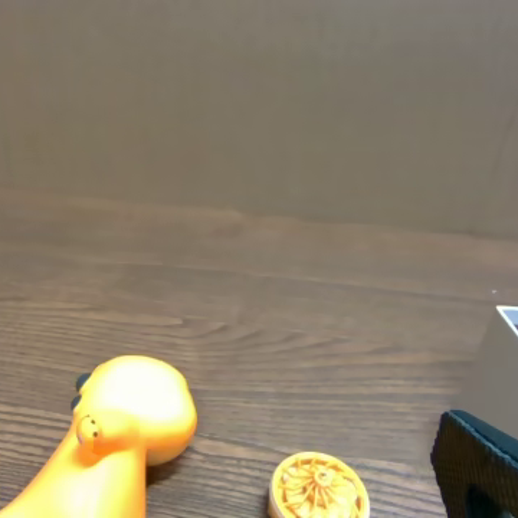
(1) In 3D, how far are the fingertips from the orange toy at <133, 422> (cm)?
Solution: About 15.0 cm.
(2) For the yellow disc, what's the left/right correction for the gripper (cm)?
Solution: Right 5.6 cm.
(3) From the camera, how far is the yellow disc (cm)?
Solution: About 24.8 cm.
(4) To get the yellow disc straight ahead of the gripper, up or down in its camera view?
Solution: Down.
